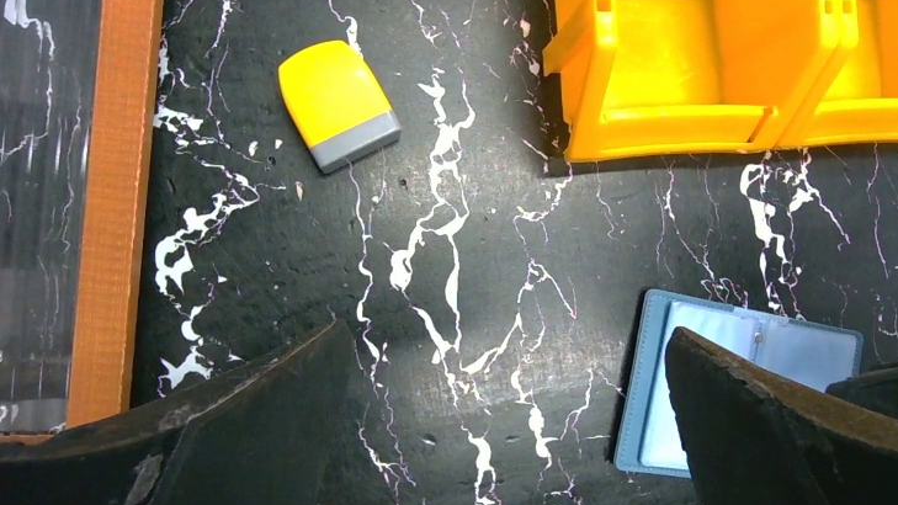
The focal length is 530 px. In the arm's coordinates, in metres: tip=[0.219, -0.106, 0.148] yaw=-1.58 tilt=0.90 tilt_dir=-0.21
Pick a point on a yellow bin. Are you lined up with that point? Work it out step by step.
Yellow bin: at (694, 65)
Spot straight below the gripper: (442, 302)
Offset right in the image ≈ 0.146 m
Offset up in the image ≈ 0.138 m
Image right, in the arm's axes = (cos(yaw), sin(yaw)) = (cos(-1.58), sin(-1.58)) = (-0.009, -1.000)
Image up, in the arm's axes = (-sin(yaw), cos(yaw)) = (1.000, -0.009)
Move = offset right × image right + offset up × image up = 0.146 × (-0.009, -1.000) + 0.138 × (1.000, -0.009) = (0.137, -0.147) m
New position = tip + move = (0.219, -0.106) + (0.137, -0.147) = (0.356, -0.253) m
Distance to move = √(0.137² + (-0.147)²) = 0.201 m
Lined up (within 0.02 m)? 0.201 ≥ 0.02, so no
